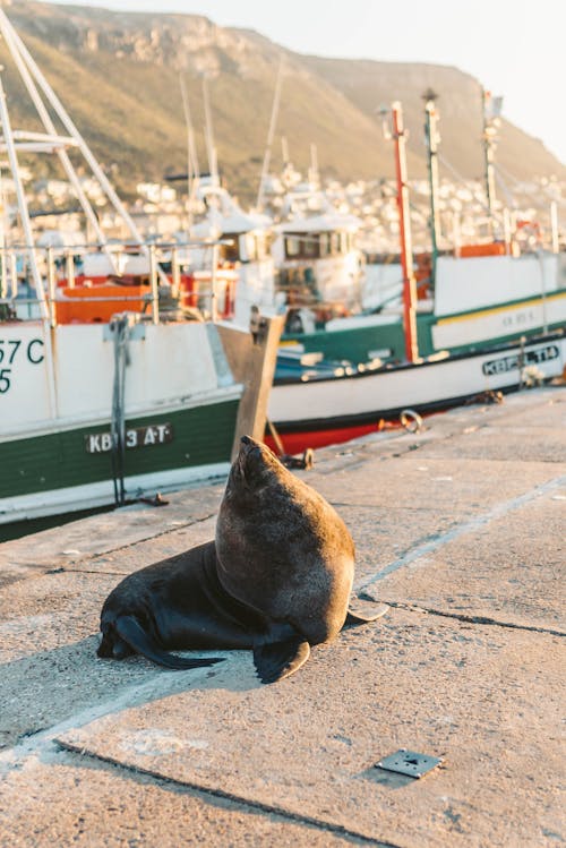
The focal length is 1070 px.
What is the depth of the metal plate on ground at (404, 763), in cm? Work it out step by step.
Edges: (375, 766), (441, 760)
True span ≈ 21.7 cm
Span in pixels = √((441 - 375)² + (766 - 760)²) = 66 px
Depth = focal length · true span / span in pixels = 1070 · 21.7 / 66 = 351.8 cm
